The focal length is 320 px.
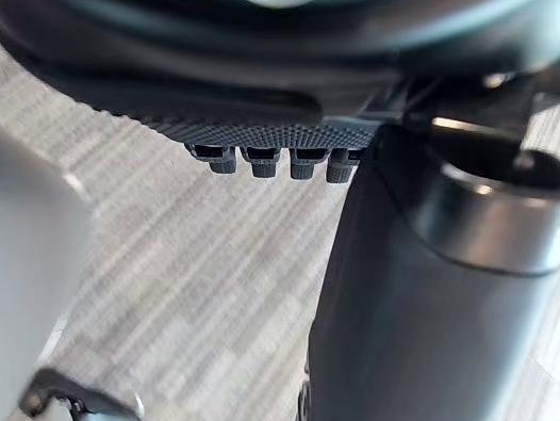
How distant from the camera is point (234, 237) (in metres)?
0.617

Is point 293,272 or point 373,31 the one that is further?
point 293,272

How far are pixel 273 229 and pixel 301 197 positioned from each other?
0.095 meters

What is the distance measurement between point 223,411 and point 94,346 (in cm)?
24.5

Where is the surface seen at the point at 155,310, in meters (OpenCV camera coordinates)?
(-0.214, 0.173, 0.558)

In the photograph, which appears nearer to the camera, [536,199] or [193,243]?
[536,199]

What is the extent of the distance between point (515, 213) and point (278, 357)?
2.097ft

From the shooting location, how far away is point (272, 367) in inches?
23.80

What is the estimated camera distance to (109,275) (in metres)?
0.541

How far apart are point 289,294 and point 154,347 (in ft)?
0.833

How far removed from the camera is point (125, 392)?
1.726ft

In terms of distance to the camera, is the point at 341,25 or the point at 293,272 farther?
the point at 293,272

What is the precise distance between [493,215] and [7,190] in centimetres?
24.7

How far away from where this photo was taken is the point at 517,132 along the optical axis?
4.1 cm

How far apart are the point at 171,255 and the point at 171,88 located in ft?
1.860

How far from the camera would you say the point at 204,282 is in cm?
58.9

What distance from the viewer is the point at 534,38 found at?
0.039 metres

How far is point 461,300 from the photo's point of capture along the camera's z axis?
0.141 ft

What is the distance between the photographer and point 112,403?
1.672ft

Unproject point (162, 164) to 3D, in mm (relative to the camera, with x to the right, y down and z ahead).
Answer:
(-215, -84, 591)

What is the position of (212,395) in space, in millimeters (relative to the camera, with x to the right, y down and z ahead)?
(-119, 328, 567)
